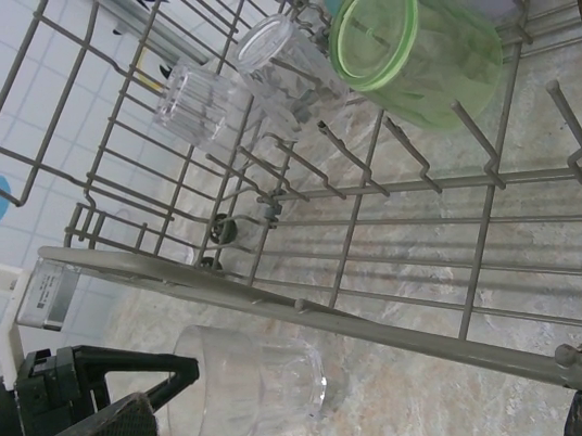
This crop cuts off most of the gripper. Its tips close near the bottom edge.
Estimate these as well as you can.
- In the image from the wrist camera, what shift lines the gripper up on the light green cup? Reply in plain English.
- Shift 3.1 cm to the right and 7.3 cm up.
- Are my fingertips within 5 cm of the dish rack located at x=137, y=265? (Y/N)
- N
